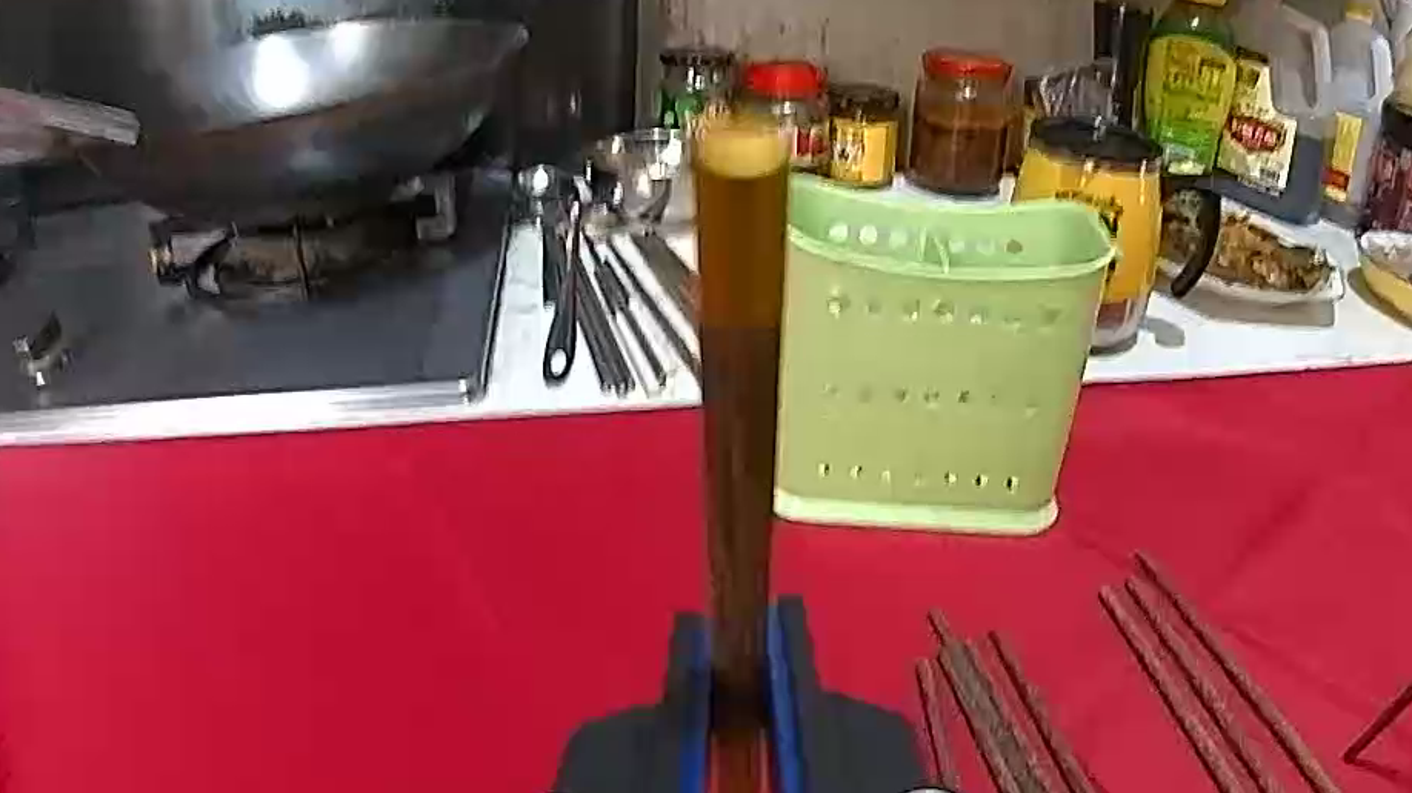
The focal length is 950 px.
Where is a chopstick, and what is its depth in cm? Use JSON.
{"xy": [1280, 724], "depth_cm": 31.0}
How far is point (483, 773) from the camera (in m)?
0.300
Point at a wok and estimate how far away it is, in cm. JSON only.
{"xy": [271, 122], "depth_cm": 47.2}
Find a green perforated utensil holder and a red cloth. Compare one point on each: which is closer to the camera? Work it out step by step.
Green perforated utensil holder: pixel (929, 323), depth ≈ 37.5 cm
Red cloth: pixel (143, 676), depth ≈ 31.8 cm
Compare the depths: 31.8 < 37.5
Answer: red cloth
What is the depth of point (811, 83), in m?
0.808
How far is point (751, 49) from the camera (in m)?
0.842
